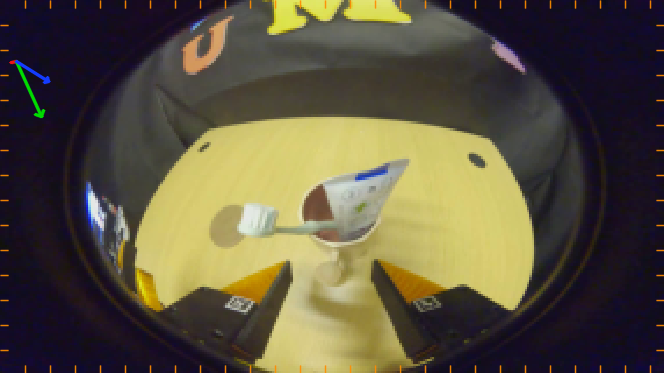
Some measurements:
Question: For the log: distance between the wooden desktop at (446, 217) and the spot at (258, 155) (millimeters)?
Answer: It's about 436 mm.

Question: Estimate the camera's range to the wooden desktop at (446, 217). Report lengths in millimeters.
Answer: Its depth is about 230 mm.

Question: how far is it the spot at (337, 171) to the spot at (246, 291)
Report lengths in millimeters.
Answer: About 273 mm.

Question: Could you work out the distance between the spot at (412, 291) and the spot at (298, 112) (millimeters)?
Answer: Looks like 543 mm.

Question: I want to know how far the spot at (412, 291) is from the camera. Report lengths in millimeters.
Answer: That's 82 mm.

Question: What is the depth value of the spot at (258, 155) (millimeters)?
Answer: Looks like 382 mm.

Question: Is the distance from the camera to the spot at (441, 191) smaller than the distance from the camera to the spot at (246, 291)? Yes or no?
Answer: No.

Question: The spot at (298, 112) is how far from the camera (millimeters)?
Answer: That's 461 mm.

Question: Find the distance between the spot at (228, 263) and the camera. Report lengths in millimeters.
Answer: 216 mm, roughly.

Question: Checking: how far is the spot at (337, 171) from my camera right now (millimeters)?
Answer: It's roughly 317 mm from the lens.

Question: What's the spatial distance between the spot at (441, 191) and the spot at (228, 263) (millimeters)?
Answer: roughly 404 mm

